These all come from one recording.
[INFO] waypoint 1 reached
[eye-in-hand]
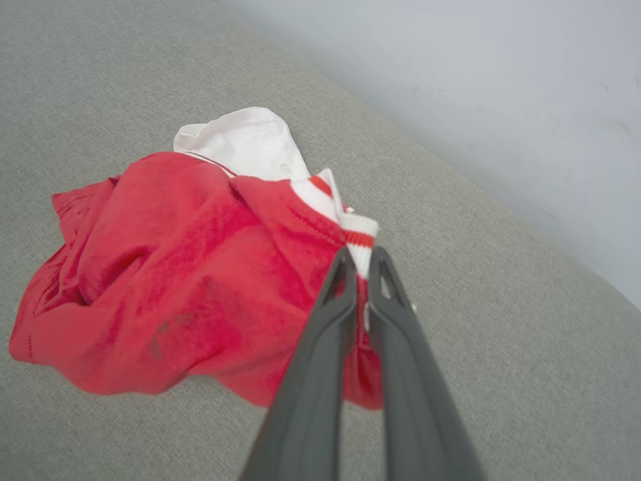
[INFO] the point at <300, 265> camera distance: 5.4 inches.
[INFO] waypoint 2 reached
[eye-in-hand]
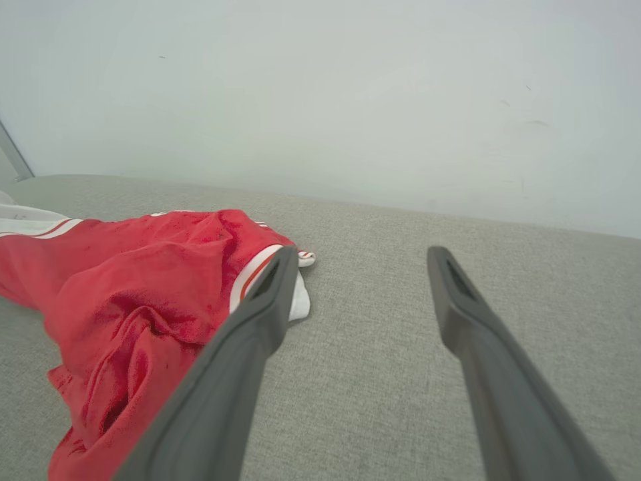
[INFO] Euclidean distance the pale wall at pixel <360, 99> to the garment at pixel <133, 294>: 17.5 inches.
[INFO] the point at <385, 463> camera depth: 7.3 inches.
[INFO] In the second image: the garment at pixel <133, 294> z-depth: 9.2 inches.
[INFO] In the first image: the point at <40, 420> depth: 9.9 inches.
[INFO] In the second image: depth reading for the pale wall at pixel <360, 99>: 20.9 inches.
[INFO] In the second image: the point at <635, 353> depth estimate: 8.5 inches.
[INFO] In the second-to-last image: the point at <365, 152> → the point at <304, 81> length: 5.5 inches.
